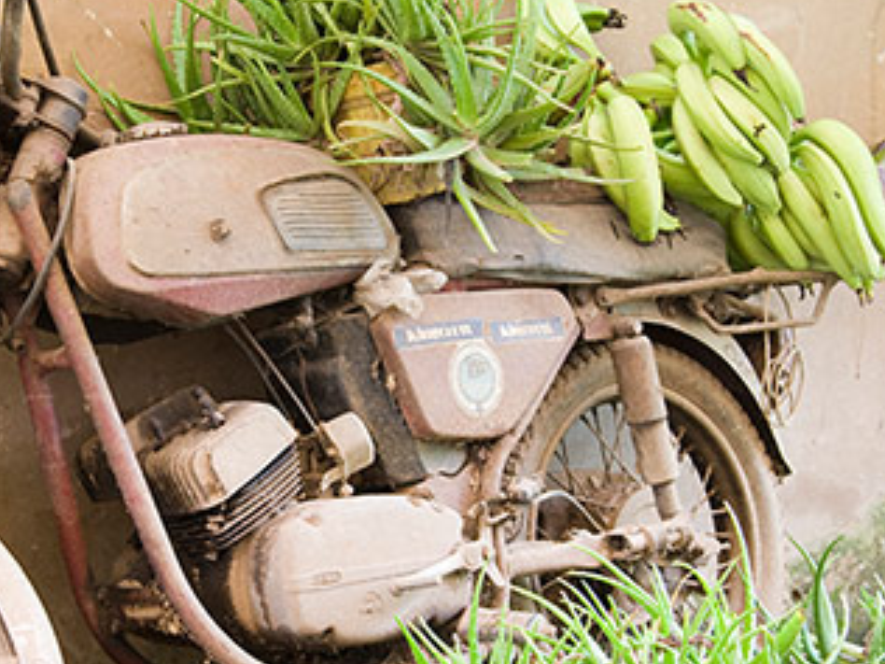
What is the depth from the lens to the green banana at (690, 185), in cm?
356.4
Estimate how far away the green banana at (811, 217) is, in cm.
359.6
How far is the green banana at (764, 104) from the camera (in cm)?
352.7
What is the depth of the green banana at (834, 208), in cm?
357.6
